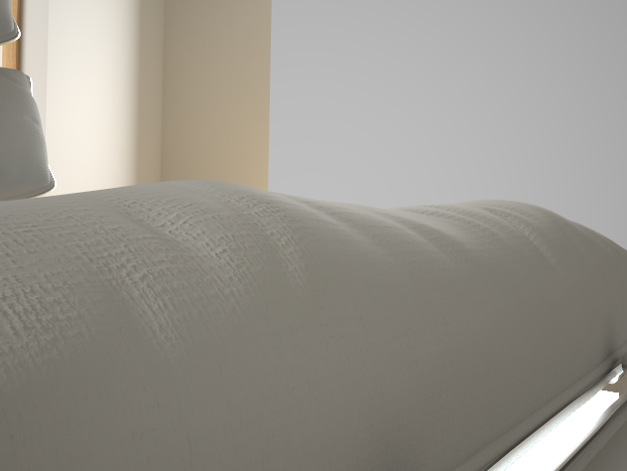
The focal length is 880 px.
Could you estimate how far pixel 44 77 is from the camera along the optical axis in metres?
3.88

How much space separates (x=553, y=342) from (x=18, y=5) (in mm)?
3918

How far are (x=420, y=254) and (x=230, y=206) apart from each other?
0.27ft

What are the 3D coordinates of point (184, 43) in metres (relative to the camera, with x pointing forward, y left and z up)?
(5.96, 0.89, 1.31)

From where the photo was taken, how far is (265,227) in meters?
0.21

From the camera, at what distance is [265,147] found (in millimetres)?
5934

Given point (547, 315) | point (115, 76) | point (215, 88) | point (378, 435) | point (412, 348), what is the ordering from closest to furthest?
1. point (378, 435)
2. point (412, 348)
3. point (547, 315)
4. point (115, 76)
5. point (215, 88)

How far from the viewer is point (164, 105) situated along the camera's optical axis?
19.6 ft

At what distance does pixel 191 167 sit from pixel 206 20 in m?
1.01

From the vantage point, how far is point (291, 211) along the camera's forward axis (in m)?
0.23

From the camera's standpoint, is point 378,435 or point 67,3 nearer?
point 378,435

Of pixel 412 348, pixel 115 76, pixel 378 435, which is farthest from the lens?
pixel 115 76

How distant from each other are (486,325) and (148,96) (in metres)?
5.51

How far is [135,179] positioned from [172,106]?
819 mm

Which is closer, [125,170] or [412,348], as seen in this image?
[412,348]

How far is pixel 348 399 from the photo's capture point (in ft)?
0.66

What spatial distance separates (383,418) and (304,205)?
66mm

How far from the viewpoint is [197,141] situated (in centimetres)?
597

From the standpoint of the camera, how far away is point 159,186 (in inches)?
8.9

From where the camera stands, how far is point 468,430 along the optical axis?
0.27 metres

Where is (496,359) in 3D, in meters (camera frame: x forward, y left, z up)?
(0.30, -0.06, -0.04)

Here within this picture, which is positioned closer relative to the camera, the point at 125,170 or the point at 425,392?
the point at 425,392

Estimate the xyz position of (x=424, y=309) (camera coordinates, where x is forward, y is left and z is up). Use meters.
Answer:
(0.25, -0.03, -0.02)
